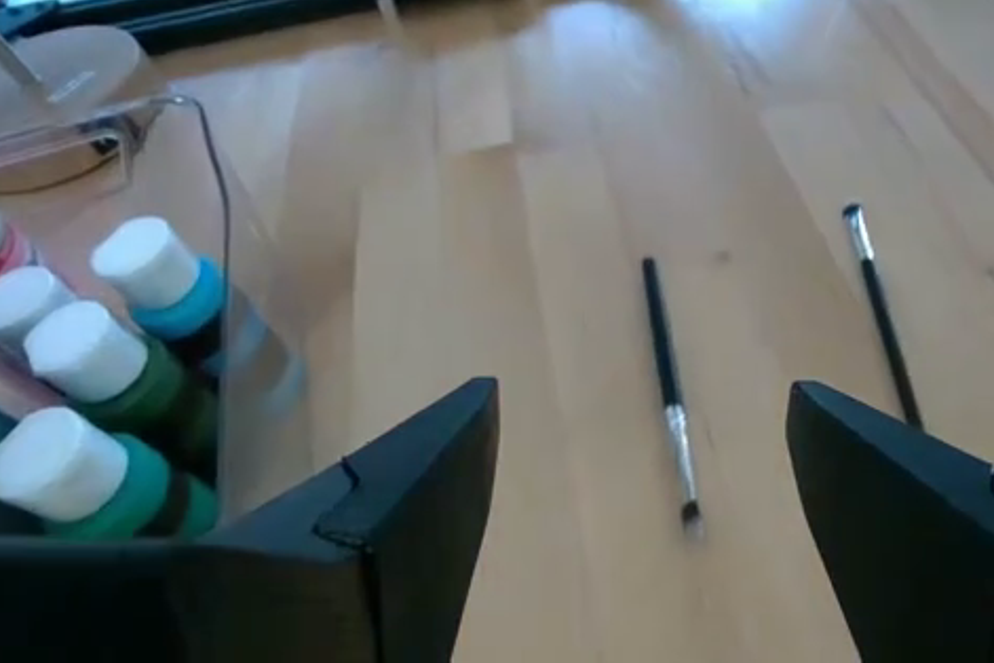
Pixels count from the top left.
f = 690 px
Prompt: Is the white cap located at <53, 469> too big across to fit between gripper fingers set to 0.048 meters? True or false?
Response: False

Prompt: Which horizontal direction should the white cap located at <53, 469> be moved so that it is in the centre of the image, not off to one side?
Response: right

